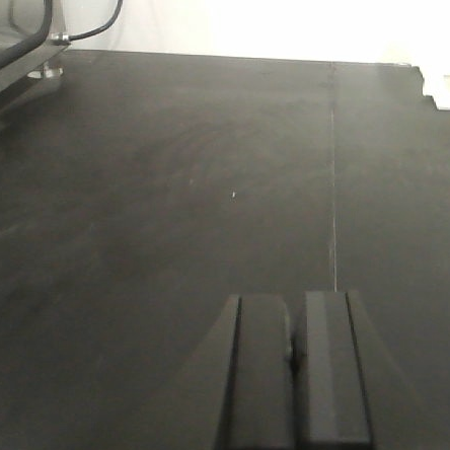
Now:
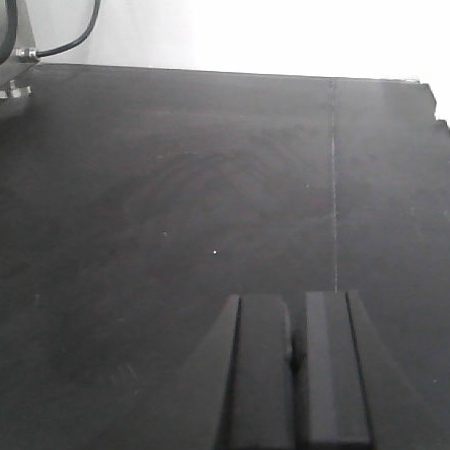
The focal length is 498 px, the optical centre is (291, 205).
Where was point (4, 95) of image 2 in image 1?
[39, 75]
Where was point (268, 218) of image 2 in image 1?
[276, 171]
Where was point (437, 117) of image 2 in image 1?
[424, 93]
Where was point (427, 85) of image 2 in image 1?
[417, 67]
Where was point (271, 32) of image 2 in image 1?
[277, 21]
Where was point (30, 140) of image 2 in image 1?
[68, 111]
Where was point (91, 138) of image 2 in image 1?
[121, 110]
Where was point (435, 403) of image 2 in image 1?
[410, 295]
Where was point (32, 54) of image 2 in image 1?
[65, 38]
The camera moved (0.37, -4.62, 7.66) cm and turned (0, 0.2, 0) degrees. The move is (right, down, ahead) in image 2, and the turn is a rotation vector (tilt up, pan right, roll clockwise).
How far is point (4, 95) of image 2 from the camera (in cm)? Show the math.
Match in image 1: (39, 75)
Lens distortion: small
Without the rotation = (39, 75) rotated by (0, -0.2, 0) degrees = (37, 75)
Parallax in x = 37 - 4 = 33 px
Pixels from centre = 37 - 291 = -254 px
Depth = (focal length * move right - pixels from centre * move ahead) / parallax = (498 * 0.37 - (-254) * 7.66) / 33 = (184.26 - (-1945.64)) / 33 = 2129.9 / 33 = 64.5 cm
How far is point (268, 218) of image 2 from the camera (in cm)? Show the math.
Match in image 1: (276, 171)
Lens distortion: small
Without the rotation = (276, 171) rotated by (0, -0.2, 0) degrees = (274, 171)
Parallax in y = 171 - 218 = -47 px
Pixels from centre = 171 - 205 = -34 px
Depth = (focal length * move down - pixels from centre * move ahead) / parallax = (498 * (-4.62) - (-34) * 7.66) / (-47) = (-2300.76 - (-260.44)) / (-47) = -2040.32 / (-47) = 43.4 cm
